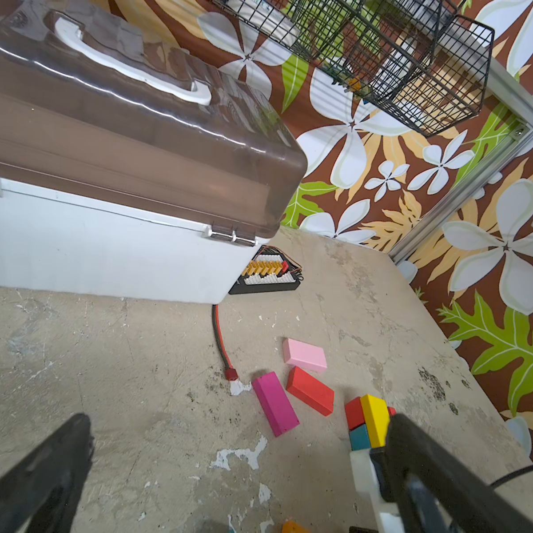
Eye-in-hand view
With respect to the pink bar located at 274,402, the fingertips show up on the left side of the frame.
In image coordinates, the gripper lies on the following side of the red block located at 316,395: left.
